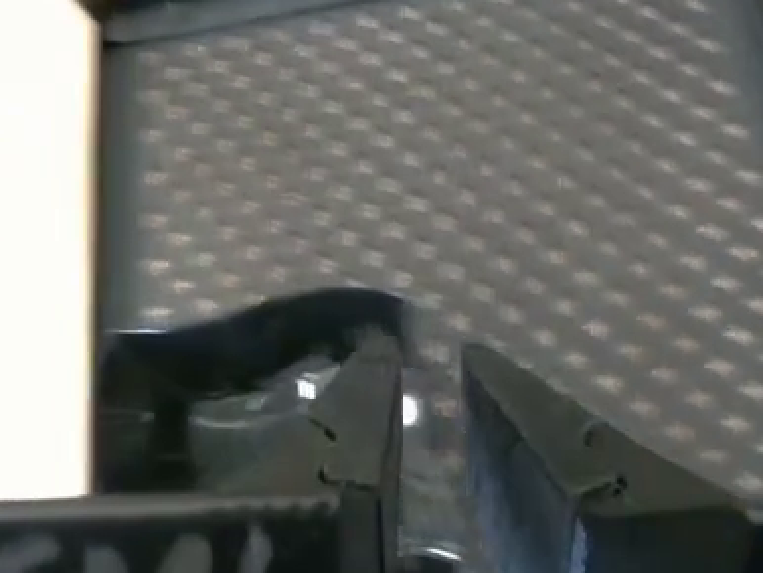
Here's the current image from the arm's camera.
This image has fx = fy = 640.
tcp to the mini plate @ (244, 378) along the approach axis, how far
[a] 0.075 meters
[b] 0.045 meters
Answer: [a] 0.075 meters
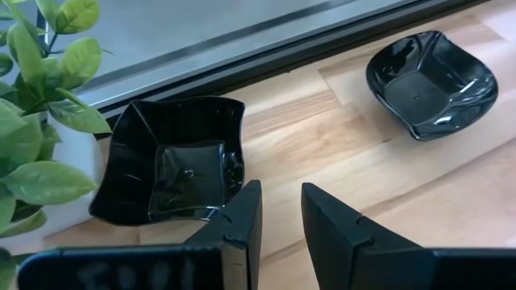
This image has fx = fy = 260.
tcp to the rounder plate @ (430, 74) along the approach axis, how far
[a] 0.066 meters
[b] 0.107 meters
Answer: [b] 0.107 meters
